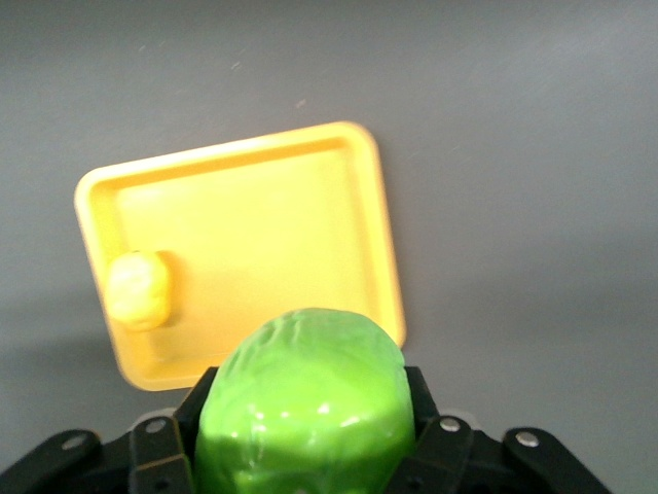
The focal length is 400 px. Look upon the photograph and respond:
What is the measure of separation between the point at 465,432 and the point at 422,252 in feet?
1.15

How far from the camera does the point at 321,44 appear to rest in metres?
0.42

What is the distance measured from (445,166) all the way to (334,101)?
138mm

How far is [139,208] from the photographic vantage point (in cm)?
45.6

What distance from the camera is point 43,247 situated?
18.62 inches

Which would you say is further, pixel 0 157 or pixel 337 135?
pixel 0 157

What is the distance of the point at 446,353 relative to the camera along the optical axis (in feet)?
1.53

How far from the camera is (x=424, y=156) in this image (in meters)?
0.43

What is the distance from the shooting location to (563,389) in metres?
0.47

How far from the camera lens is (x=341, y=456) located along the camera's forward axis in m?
0.10

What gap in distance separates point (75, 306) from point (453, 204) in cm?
46.7

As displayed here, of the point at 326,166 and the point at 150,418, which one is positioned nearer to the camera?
the point at 150,418

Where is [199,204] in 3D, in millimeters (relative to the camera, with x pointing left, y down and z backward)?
(149, -50, -451)

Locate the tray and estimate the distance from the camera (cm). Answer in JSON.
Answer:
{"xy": [248, 237], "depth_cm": 45.5}

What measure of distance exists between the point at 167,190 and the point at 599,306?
1.669 feet

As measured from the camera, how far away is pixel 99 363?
19.52 inches

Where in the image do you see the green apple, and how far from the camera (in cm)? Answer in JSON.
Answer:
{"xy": [303, 404], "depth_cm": 10.5}

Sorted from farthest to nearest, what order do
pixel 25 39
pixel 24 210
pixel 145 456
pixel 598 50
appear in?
pixel 24 210 → pixel 25 39 → pixel 598 50 → pixel 145 456

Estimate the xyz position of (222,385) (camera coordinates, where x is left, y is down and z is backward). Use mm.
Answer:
(33, 41, -119)
